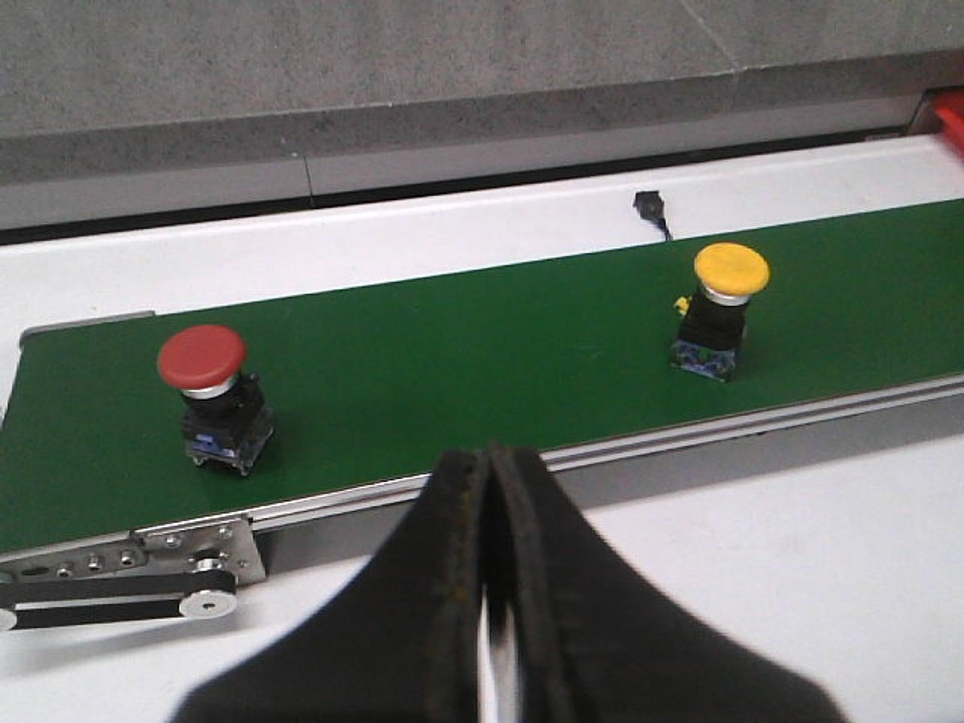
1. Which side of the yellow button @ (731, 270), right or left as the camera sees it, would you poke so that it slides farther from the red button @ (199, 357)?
left
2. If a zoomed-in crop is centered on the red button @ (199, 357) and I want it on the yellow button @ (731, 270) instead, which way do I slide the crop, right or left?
right
